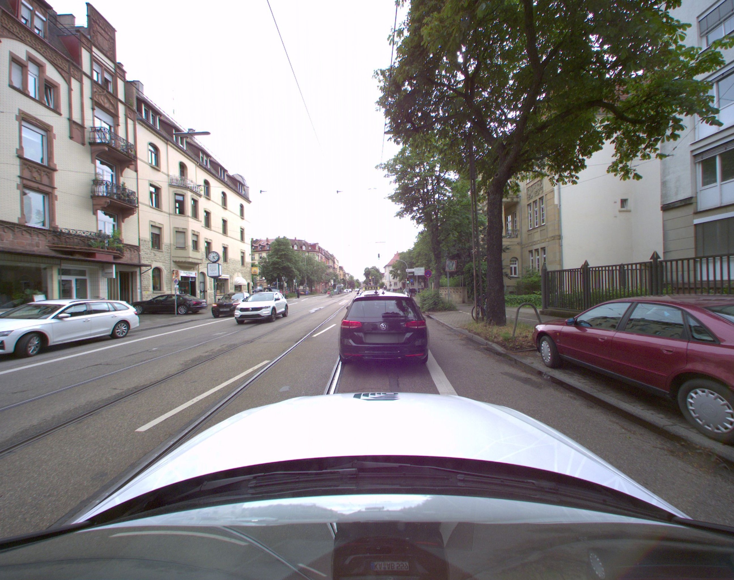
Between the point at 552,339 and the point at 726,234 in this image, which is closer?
the point at 552,339

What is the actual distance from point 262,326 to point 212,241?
84.1 feet

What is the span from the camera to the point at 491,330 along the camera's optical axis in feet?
27.5

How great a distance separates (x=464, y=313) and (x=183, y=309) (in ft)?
62.6

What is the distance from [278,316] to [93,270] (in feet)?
46.1

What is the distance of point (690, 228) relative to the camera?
39.5 ft

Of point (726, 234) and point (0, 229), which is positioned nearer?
point (726, 234)

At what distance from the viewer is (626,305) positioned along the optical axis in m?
3.89

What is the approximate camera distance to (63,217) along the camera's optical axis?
1614 centimetres

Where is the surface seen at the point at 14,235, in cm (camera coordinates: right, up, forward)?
(-1800, 263, 1384)

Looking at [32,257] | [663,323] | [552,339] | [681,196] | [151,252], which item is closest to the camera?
[663,323]

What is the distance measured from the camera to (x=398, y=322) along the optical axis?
4811 millimetres

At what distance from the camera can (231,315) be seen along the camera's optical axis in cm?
1906

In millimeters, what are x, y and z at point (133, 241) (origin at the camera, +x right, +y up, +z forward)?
(-18238, 3568, 20997)

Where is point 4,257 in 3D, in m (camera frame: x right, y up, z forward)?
(-17.97, 1.51, 13.44)

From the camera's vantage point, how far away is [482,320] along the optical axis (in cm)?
1009

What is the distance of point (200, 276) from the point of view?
29.8 m

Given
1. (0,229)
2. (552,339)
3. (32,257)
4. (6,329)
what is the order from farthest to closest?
(32,257) → (0,229) → (6,329) → (552,339)

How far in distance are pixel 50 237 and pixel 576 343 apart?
80.0 ft

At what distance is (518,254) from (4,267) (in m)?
35.7

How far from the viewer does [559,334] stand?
16.6 feet

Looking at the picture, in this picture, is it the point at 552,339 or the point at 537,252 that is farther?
the point at 537,252

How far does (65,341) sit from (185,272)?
20.3 metres
